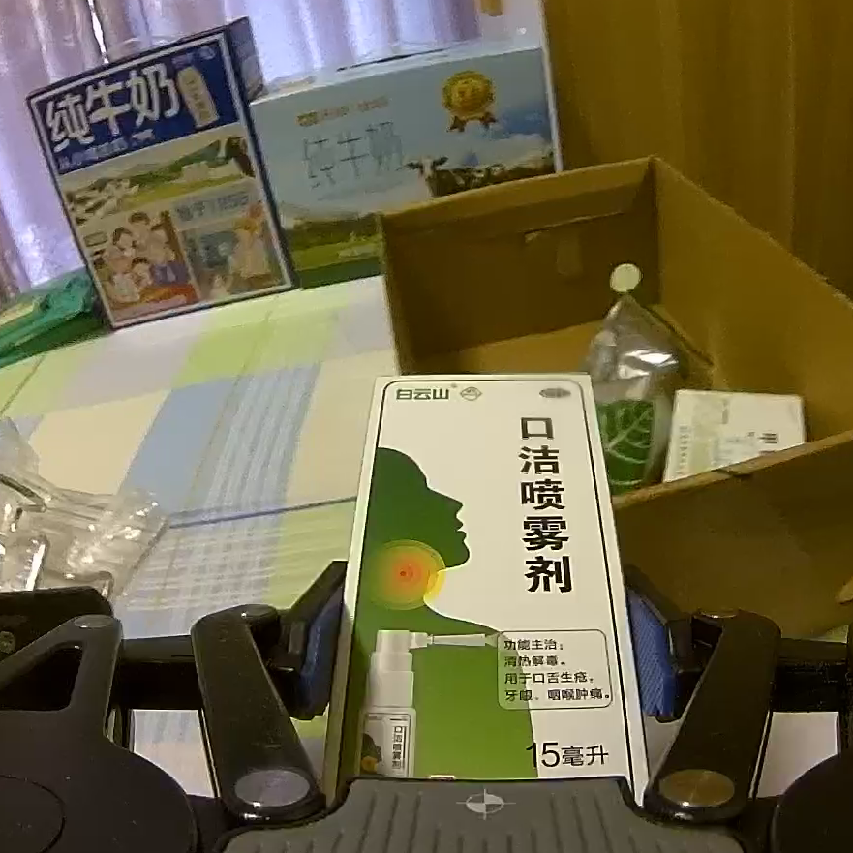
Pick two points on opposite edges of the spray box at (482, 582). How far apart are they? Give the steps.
Actual size ≈ 4.9 cm
Opposite edges: (347, 580), (623, 586)
Size in the image = √((623 − 347)² + (586 − 580)²) = 276 px
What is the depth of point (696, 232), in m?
0.47
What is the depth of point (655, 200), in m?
0.53
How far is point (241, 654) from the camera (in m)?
0.08
